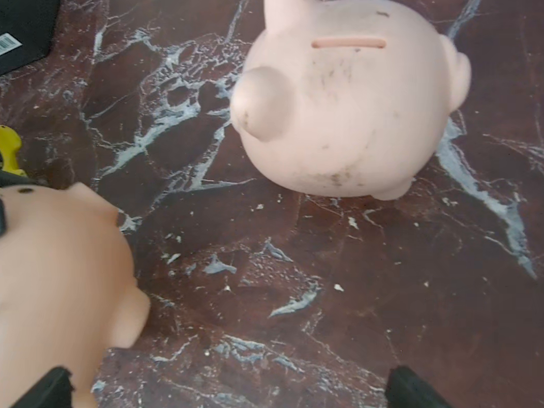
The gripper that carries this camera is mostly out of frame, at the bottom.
Which direction and how far sideways to align the fingertips with the peach piggy bank at (x=40, y=301)?

7.9 centimetres left

How far to go forward till I'm level with the peach piggy bank at (x=40, y=301)?

4.8 centimetres

